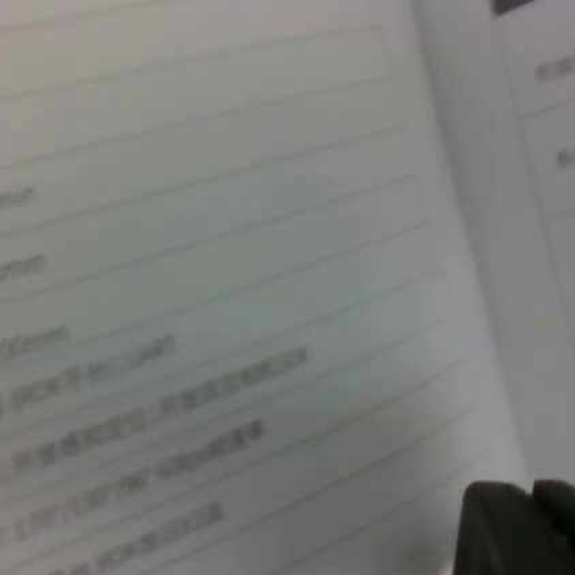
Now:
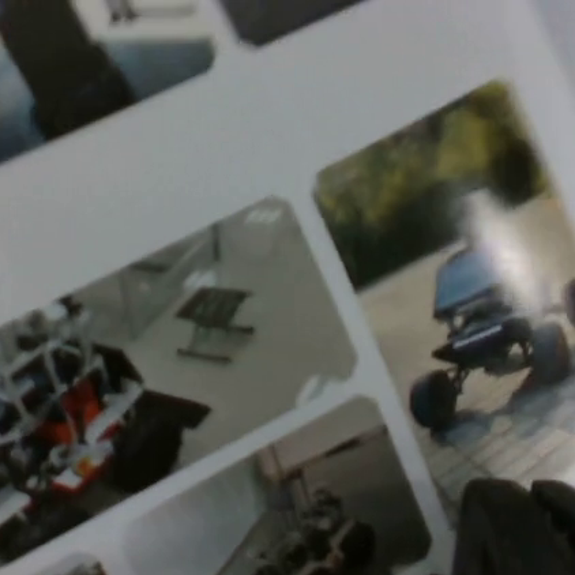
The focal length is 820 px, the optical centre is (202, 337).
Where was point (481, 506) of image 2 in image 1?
on the gripper
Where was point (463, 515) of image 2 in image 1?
on the gripper
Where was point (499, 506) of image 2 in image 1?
on the gripper
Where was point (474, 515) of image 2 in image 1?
on the gripper
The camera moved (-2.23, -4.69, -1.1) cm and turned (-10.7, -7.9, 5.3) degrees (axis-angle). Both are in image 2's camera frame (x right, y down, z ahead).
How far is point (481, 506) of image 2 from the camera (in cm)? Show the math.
Same point in image 1: it moves with the camera, so can't triangulate
Depth: about 10.4 cm
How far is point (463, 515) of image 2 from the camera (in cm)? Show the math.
Same point in image 1: it moves with the camera, so can't triangulate
Depth: about 11.2 cm
